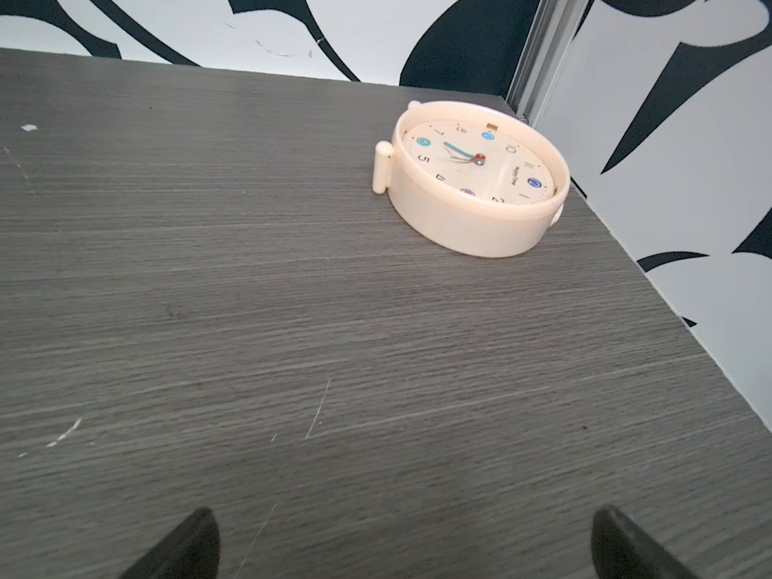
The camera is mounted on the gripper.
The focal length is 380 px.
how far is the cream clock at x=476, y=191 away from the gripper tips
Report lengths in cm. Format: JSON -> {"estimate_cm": 19.3}
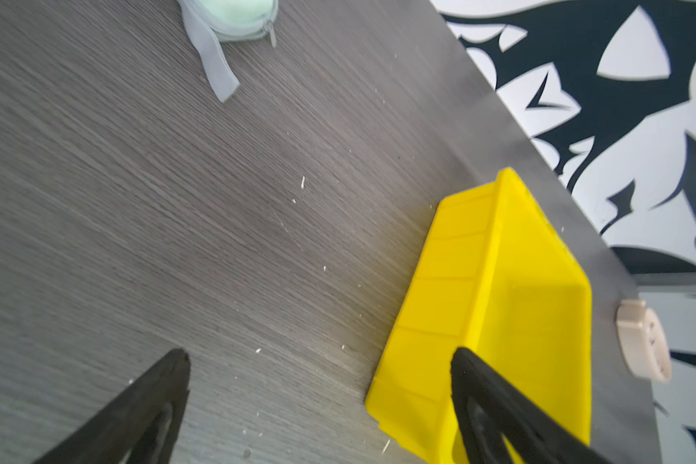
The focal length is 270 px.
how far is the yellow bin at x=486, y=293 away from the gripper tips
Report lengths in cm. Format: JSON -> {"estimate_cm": 15.8}
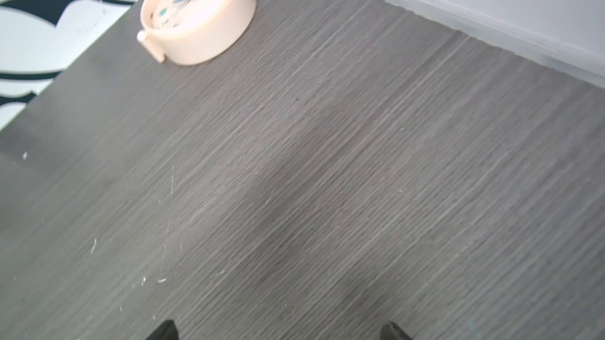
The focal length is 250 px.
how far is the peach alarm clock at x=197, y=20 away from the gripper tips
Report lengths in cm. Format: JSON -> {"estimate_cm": 25.6}
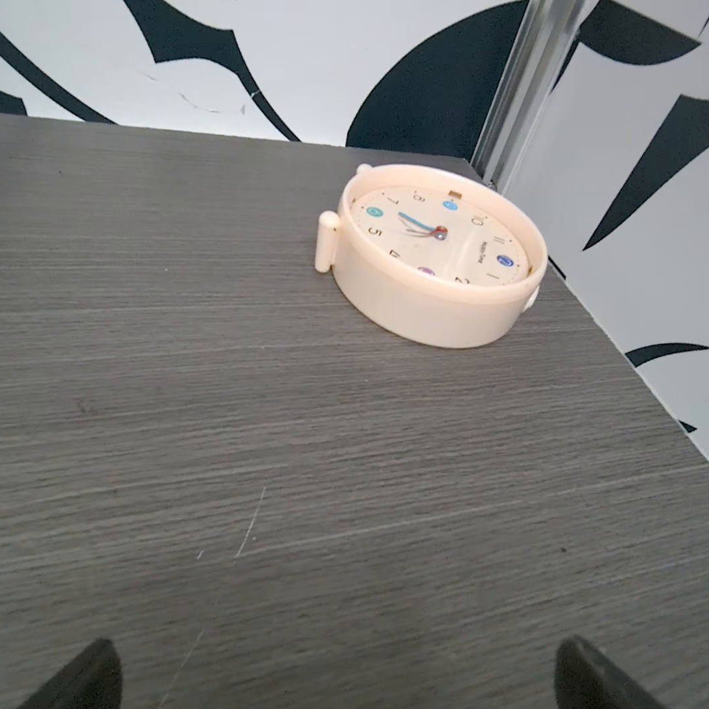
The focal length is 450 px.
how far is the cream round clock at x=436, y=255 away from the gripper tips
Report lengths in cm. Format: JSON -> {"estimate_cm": 20.8}
